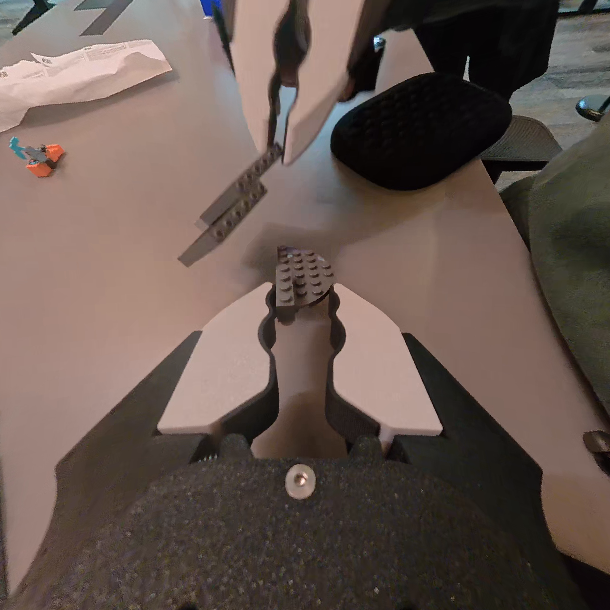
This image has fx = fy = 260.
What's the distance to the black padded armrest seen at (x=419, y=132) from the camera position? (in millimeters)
243 mm
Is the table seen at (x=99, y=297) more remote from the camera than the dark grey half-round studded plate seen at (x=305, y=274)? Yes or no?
yes
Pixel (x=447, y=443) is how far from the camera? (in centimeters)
6.0 cm
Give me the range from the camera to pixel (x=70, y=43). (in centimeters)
48.7 cm
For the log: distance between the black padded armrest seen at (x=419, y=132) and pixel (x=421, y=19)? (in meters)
0.080 m
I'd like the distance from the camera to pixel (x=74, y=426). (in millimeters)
159 mm
